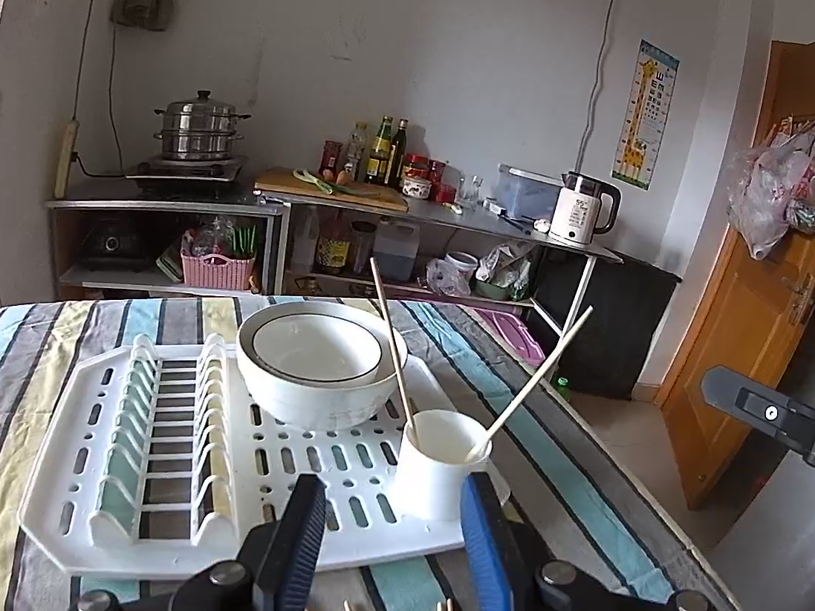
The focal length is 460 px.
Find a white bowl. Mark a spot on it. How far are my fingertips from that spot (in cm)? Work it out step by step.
Where the fingertips would meet: pixel (388, 487), depth ≈ 13.1 cm
White bowl: pixel (307, 348), depth ≈ 44.0 cm
Forward = object depth − fingertip depth = 44.0 − 13.1 = 30.9 cm
Right of the fingertips ≈ -7.9 cm
Down from the fingertips ≈ -5.4 cm
Distance = √(forward² + right² + down²) = √(30.9² + (-7.9)² + (-5.4)²) = 32.3 cm
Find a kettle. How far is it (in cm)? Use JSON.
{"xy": [580, 200], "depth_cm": 129.1}
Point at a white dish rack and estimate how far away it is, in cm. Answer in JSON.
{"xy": [159, 465], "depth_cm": 33.4}
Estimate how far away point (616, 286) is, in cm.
176.7
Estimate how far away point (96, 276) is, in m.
1.197
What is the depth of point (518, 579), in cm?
7.8
